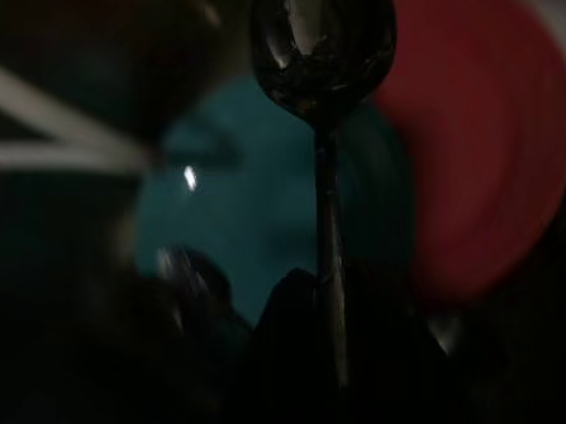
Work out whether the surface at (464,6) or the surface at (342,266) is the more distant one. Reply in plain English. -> Looks like the surface at (464,6).
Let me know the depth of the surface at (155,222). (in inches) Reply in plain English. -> Estimated at 14.1 inches.
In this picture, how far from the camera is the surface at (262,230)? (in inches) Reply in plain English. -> 13.0 inches or so.
